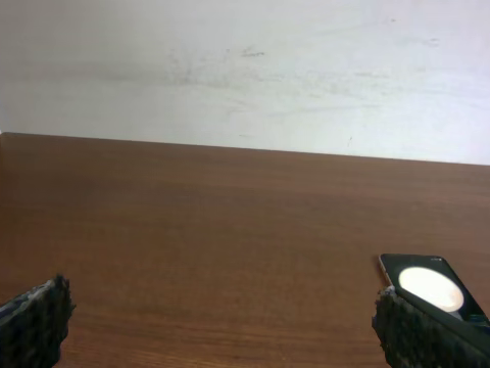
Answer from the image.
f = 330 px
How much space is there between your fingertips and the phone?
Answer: 0.317 m.
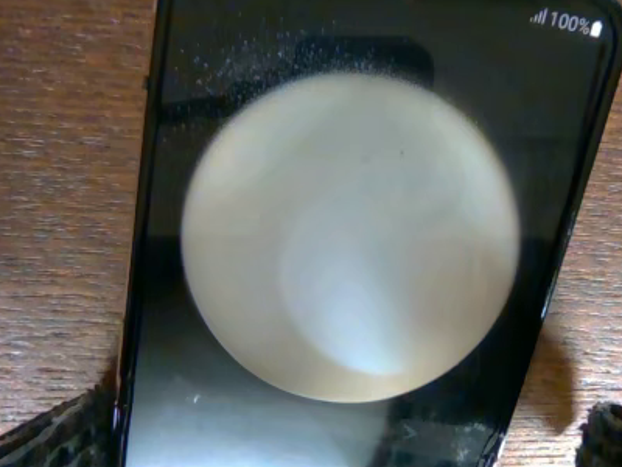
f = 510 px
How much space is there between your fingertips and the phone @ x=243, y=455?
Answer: 0.023 m.
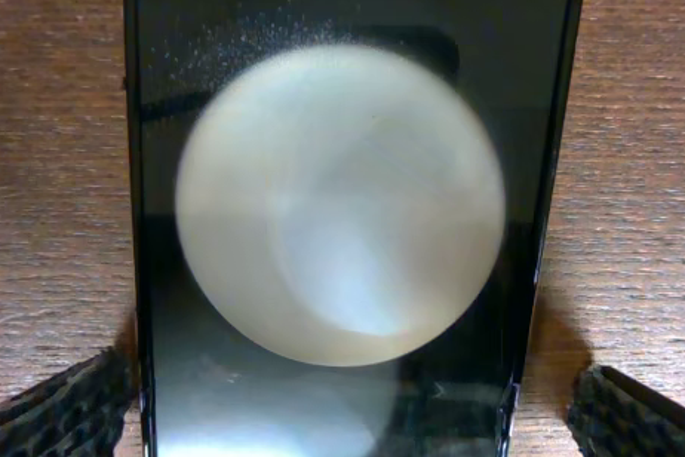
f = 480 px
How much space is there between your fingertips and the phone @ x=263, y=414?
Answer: 0.020 m.
